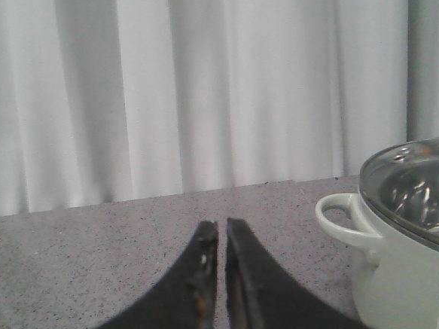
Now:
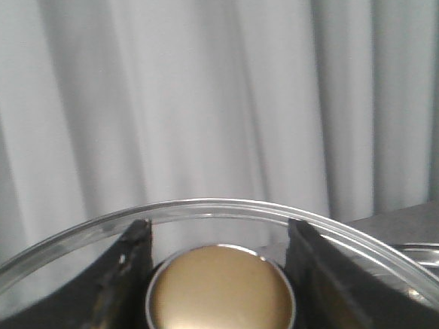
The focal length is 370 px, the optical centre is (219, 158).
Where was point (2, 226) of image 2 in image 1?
[113, 138]
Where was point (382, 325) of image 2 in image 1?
on the gripper
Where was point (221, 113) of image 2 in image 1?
[306, 43]
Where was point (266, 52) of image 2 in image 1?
out of view
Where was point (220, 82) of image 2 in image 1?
[308, 13]
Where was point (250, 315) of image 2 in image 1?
out of view
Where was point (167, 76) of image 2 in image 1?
[259, 6]
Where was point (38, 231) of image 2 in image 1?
[141, 143]
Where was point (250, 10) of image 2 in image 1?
out of view
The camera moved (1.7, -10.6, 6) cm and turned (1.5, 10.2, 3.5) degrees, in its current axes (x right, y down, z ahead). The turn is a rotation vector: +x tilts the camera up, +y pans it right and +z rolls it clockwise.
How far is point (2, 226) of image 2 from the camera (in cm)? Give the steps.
Match in image 1: (113, 138)
Lens distortion: small
Corrected for the turn = (113, 138) rotated by (-1.5, -10.2, -3.5) degrees = (36, 156)
Shift in y = 156 − 226 = -70 px
Pixels from centre = 156 − 158 = -2 px
Depth = (focal length × move down − pixels from centre × move ahead) / shift = (370 × (-10.6) − (-2) × 6) / (-70) = (-3922 − (-12)) / (-70) = -3910 / (-70) = 55.9 cm
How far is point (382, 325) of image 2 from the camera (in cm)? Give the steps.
Match in image 1: it moves with the camera, so can't triangulate
Estimated depth ≈ 6.5 cm
